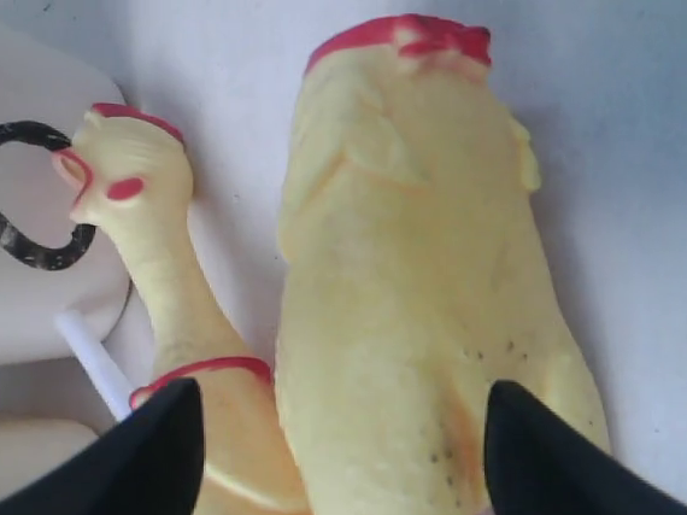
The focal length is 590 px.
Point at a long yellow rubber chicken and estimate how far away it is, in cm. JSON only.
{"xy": [420, 296], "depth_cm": 13.4}
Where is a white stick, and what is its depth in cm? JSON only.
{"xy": [112, 385], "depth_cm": 26.1}
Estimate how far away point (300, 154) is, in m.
0.148
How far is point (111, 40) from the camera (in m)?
0.341
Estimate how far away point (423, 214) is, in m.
0.139
